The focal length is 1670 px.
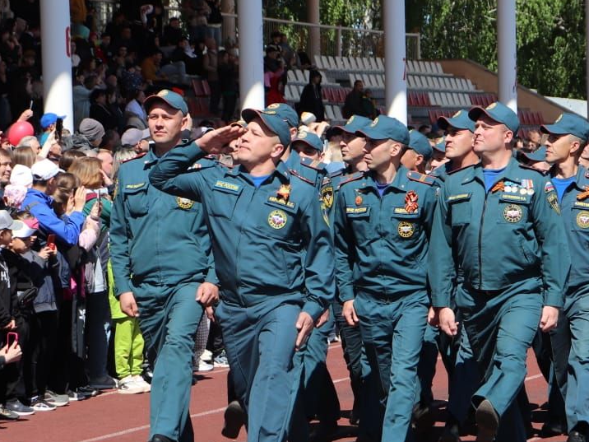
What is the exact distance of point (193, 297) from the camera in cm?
940

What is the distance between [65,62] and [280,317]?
41.5 feet

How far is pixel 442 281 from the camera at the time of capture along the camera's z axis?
9.12 metres

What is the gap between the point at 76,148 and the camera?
575 inches

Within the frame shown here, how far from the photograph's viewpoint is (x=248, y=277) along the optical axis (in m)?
8.34

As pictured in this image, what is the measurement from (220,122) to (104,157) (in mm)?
11310

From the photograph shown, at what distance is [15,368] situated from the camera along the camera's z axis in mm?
12514

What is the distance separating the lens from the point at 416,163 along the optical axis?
11.7m

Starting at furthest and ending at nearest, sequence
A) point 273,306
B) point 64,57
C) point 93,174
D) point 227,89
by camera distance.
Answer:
point 227,89 > point 64,57 > point 93,174 > point 273,306

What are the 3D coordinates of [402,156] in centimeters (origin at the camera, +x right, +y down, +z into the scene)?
(72, -43, 1108)

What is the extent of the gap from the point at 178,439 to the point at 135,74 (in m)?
15.9

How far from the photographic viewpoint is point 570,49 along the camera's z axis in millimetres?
61005

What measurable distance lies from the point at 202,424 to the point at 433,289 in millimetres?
3305

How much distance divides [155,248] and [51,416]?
3.29 m

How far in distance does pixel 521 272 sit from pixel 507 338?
38 centimetres

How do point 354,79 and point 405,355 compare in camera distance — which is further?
point 354,79

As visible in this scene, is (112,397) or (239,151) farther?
(112,397)

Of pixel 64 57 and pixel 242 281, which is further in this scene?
pixel 64 57

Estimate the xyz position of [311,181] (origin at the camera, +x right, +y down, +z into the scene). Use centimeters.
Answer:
(9, -20, 858)

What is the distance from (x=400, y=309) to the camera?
928 centimetres

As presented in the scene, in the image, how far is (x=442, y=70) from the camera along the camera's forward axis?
43561 mm

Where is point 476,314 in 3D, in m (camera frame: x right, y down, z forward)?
(0.99, 0.51, 9.06)

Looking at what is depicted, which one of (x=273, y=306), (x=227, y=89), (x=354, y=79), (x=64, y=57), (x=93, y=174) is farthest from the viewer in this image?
(x=354, y=79)
